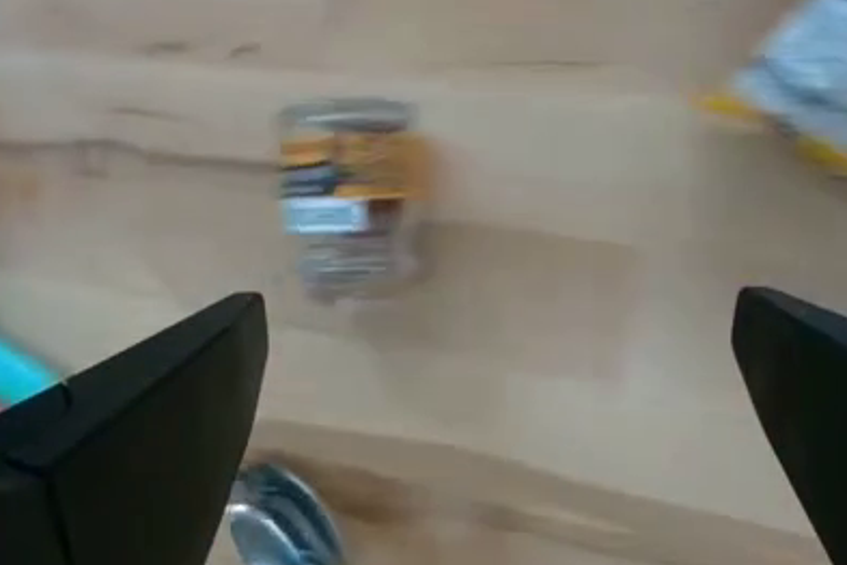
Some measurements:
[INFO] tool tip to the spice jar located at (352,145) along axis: 0.093 m
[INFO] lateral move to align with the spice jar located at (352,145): Left 0.038 m
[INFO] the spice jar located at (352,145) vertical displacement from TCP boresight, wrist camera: Up 0.003 m
